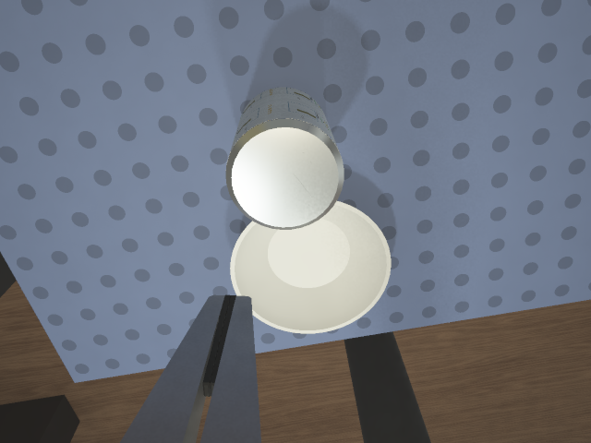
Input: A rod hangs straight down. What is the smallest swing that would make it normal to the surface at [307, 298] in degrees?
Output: 43 degrees
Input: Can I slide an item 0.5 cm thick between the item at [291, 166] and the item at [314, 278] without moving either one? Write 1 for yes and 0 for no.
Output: 1
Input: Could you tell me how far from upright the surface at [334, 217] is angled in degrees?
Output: 47 degrees
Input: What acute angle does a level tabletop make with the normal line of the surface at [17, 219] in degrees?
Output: 90 degrees
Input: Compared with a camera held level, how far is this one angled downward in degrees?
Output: 63 degrees
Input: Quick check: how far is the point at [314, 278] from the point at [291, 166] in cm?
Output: 18.5 cm
